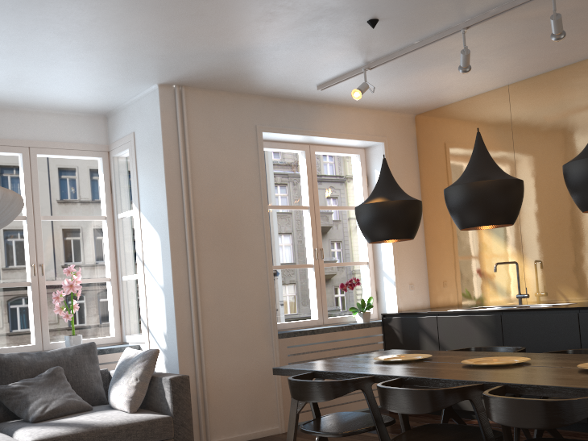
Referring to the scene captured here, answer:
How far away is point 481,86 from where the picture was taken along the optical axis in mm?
6382

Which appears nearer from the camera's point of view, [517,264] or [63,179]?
[517,264]

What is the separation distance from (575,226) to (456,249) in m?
1.19

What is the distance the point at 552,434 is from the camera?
168 inches

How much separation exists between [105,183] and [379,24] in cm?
273

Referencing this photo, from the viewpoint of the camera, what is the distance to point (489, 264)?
6520 millimetres

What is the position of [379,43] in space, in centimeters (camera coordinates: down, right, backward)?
(-120, 58, -503)

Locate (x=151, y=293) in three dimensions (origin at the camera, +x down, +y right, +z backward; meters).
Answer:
(0.58, -1.12, -5.55)

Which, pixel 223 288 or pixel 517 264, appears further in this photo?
pixel 517 264

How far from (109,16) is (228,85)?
161cm

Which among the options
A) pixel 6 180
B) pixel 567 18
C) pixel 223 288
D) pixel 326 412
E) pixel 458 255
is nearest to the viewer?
pixel 567 18

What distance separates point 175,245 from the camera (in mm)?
5344

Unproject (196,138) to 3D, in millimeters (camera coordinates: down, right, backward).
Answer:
(-638, -766, -5588)

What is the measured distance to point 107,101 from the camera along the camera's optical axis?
574 centimetres

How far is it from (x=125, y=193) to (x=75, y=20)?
2781 centimetres

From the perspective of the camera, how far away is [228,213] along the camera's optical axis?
5.68 m

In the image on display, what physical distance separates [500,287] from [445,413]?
1.96 metres

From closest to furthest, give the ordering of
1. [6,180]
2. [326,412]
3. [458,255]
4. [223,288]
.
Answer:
1. [223,288]
2. [326,412]
3. [458,255]
4. [6,180]

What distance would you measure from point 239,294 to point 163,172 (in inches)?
44.7

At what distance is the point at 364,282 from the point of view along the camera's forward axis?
29.8m

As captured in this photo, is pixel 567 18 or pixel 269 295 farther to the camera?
pixel 269 295

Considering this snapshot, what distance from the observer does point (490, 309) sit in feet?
18.5

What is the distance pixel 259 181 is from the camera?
5923 millimetres
